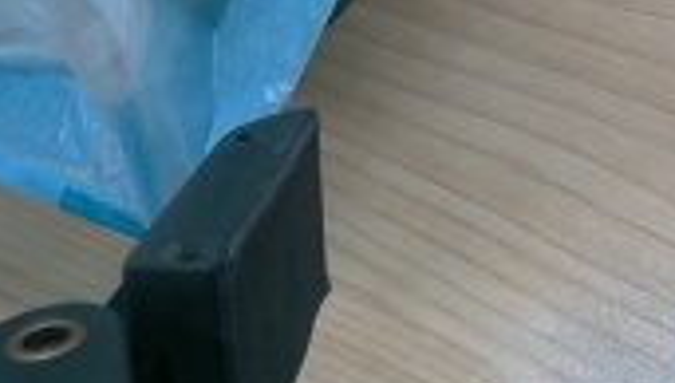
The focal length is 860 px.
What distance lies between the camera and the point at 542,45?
17.8 centimetres

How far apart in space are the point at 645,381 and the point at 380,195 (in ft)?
0.201

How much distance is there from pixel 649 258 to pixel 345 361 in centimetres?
5.4

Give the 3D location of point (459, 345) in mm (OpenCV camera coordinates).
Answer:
(21, 26, 144)

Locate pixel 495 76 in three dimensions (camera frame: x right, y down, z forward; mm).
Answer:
(33, -24, 176)

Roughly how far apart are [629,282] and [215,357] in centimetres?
9.0

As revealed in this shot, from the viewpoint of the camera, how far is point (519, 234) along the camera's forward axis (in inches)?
6.01

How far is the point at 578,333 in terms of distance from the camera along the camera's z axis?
0.138 metres

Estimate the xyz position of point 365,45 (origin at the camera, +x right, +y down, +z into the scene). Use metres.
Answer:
(0.007, -0.033, 0.194)

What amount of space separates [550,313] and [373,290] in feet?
0.105

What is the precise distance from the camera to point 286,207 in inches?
3.50

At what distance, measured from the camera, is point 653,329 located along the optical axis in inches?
5.30

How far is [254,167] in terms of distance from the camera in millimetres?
89

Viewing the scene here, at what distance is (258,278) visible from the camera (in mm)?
80

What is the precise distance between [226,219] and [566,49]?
0.384 ft

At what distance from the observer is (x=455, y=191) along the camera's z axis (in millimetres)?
162

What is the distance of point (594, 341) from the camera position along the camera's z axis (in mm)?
137
